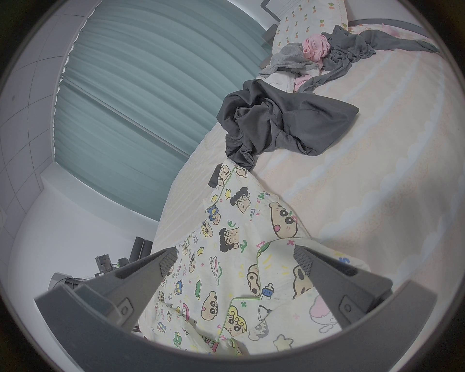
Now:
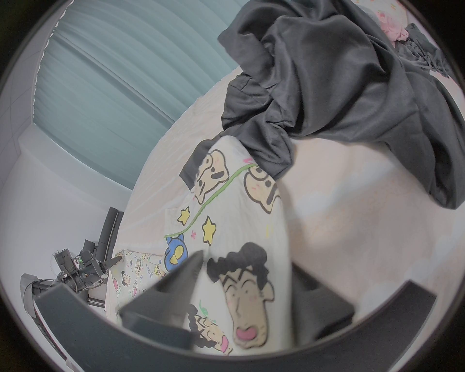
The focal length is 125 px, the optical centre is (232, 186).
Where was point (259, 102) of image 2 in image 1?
[239, 143]
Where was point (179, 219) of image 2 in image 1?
[211, 200]
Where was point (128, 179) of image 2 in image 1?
[153, 211]
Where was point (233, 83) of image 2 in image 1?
[227, 136]
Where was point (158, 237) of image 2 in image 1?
[197, 224]
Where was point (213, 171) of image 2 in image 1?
[225, 172]
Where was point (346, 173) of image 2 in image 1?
[271, 161]
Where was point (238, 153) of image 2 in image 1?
[233, 165]
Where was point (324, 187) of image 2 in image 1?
[264, 169]
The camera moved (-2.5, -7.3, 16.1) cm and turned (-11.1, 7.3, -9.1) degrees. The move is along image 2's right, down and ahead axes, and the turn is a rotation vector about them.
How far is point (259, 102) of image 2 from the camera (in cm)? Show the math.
In image 1: (239, 143)
Lens distortion: too large to triangulate
Depth by eye ≈ 11.4 cm
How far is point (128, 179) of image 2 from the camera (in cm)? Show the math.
In image 1: (153, 211)
Lens distortion: too large to triangulate
Depth by eye ≈ 176.1 cm
